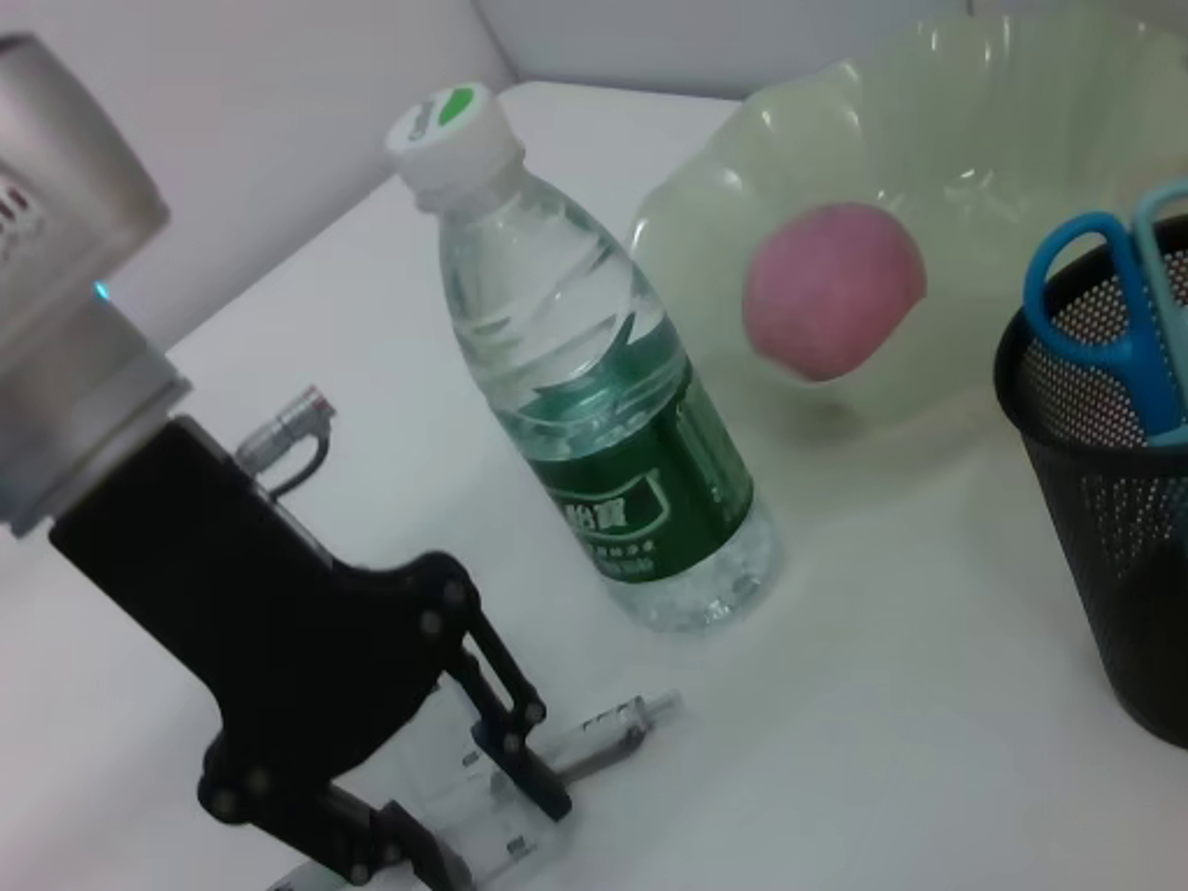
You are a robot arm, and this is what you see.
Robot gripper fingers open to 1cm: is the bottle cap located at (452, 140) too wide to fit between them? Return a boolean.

True

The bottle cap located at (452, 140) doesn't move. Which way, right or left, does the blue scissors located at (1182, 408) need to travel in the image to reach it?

Left

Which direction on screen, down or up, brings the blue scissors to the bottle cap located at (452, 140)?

Up

